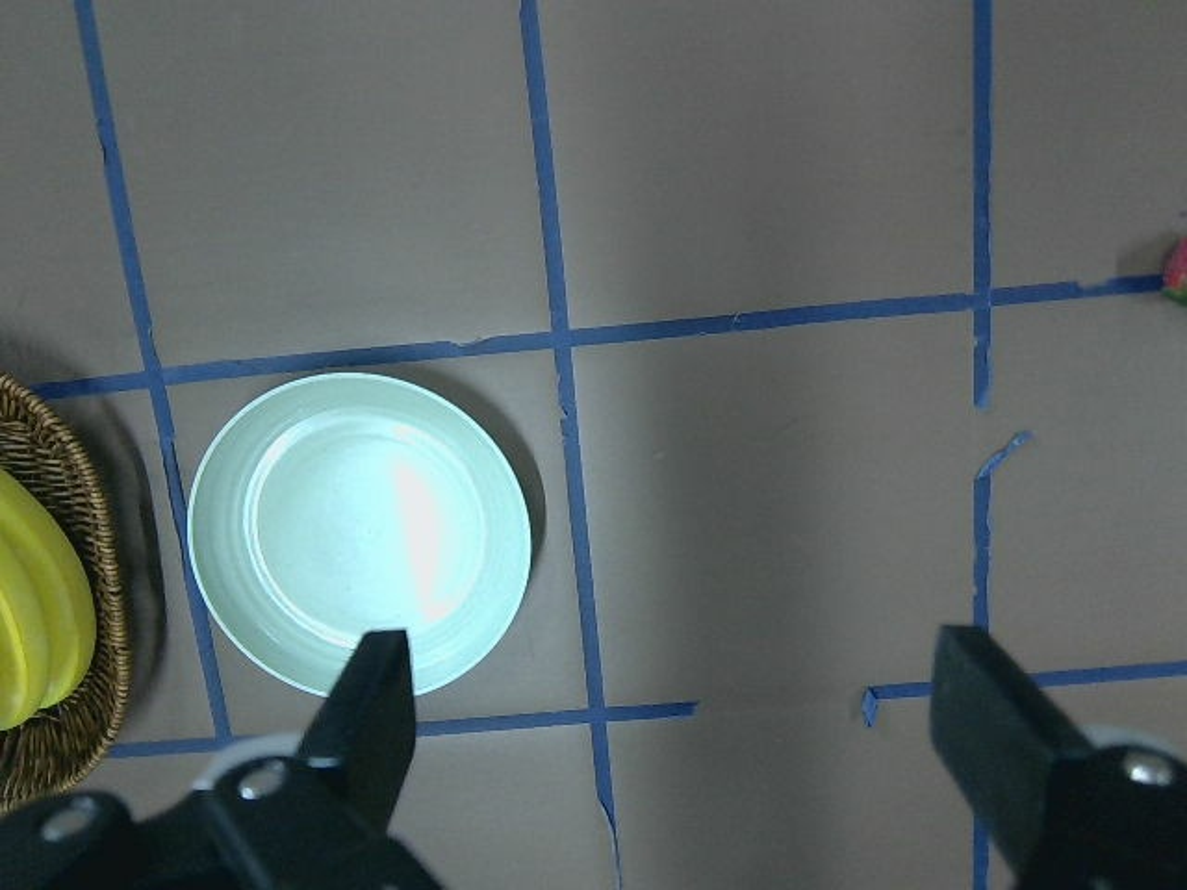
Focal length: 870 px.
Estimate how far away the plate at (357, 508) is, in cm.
50.0
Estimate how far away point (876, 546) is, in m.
0.519
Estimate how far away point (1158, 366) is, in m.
0.497
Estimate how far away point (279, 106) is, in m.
0.474
